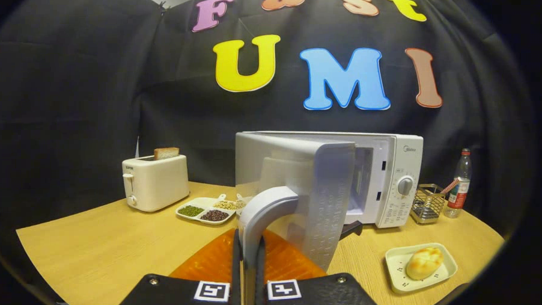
**Question:** Depth of the orange mat seen at (212,261) from the viewer, in inches?
**Answer:** The orange mat seen at (212,261) sits about 3.4 inches away.

**Question:** Figure out whether the spot at (173,159) or the microwave seen at (392,174) is nearer the camera.
**Answer:** Pretty sure it's the microwave seen at (392,174).

**Question:** Depth reading at the wooden table seen at (98,240), in inches?
**Answer:** The depth is 10.5 inches.

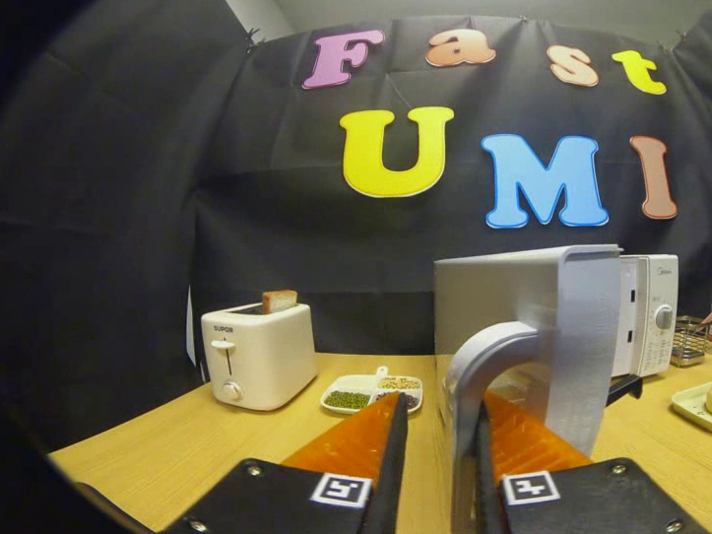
**Question:** Depth of the small tray seen at (691,407) from the viewer, in inches?
**Answer:** The small tray seen at (691,407) sits about 8.2 inches away.

**Question:** Figure out whether the spot at (281,180) or the spot at (360,371) is nearer the camera.
**Answer:** Pretty sure it's the spot at (360,371).

**Question:** Depth reading at the spot at (482,241), in inches?
**Answer:** The depth is 29.1 inches.

